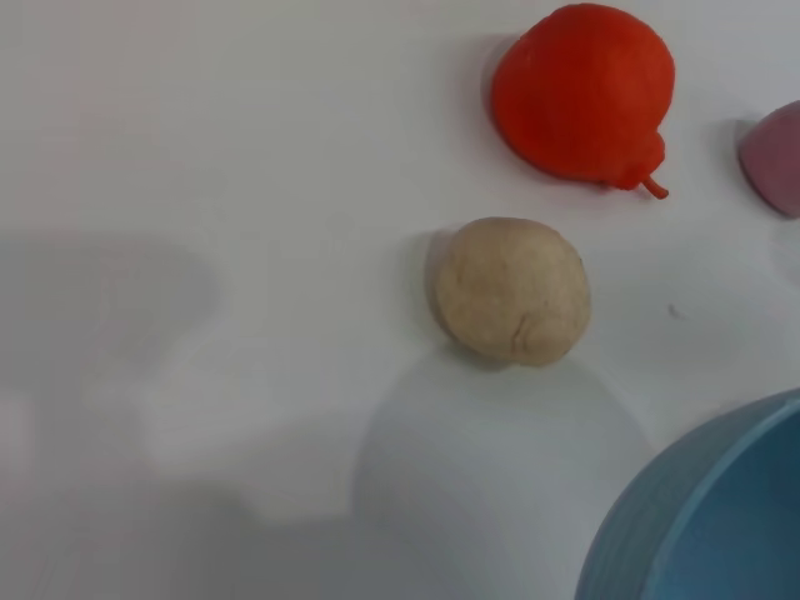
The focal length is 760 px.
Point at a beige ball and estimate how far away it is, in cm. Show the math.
Location: (509, 284)
Endpoints: (436, 275), (589, 304)
Span in pixels = √((589 − 436)² + (304 − 275)²) = 156 px
True span ≈ 5.9 cm
Distance from the camera = focal length × true span ÷ span in pixels = 760 × 5.9 ÷ 156 = 28.7 cm
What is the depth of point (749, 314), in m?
0.388
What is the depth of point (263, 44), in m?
0.327
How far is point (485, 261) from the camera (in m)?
0.287
